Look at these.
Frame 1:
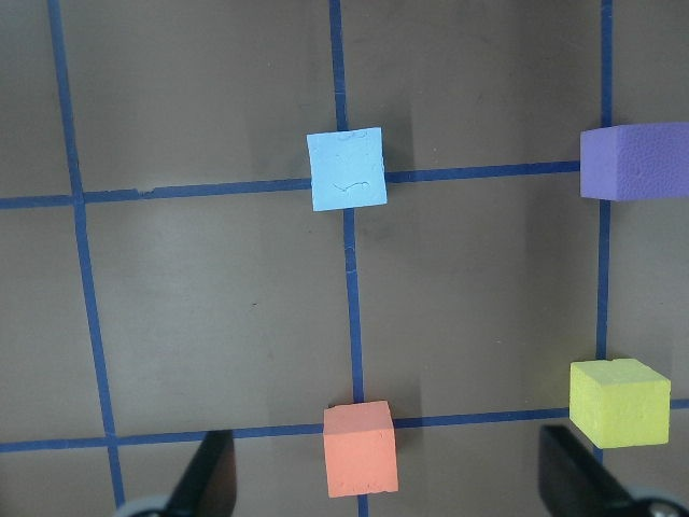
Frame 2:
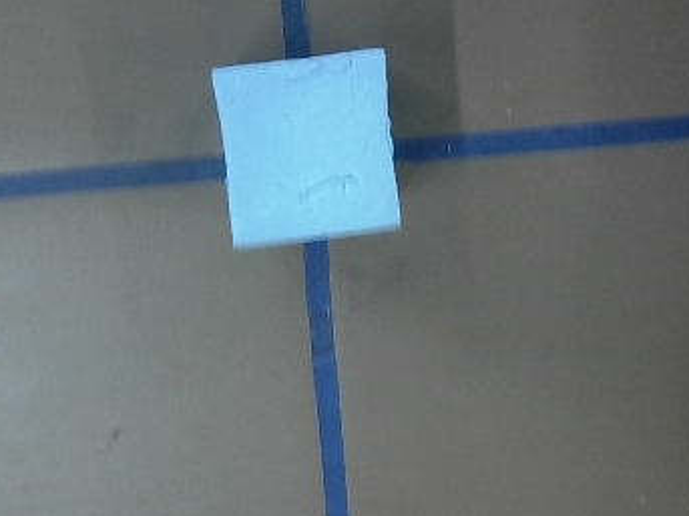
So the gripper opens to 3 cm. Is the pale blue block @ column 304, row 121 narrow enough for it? no
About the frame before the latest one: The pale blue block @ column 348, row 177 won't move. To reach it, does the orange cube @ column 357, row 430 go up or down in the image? up
